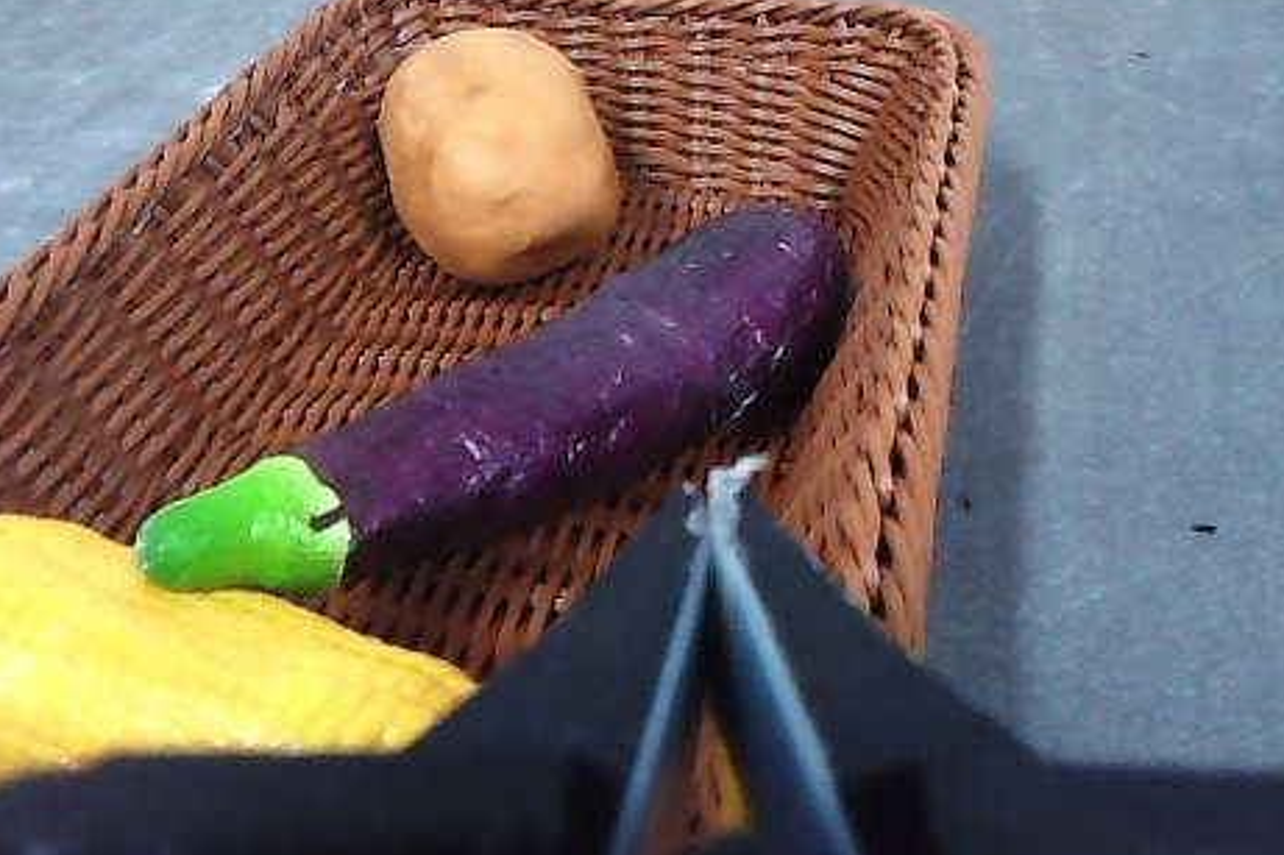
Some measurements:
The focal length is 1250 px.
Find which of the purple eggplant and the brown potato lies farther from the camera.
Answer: That would be the brown potato.
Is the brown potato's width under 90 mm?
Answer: Yes.
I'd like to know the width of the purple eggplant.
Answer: 33 mm or so.
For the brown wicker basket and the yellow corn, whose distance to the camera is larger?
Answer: It's the brown wicker basket.
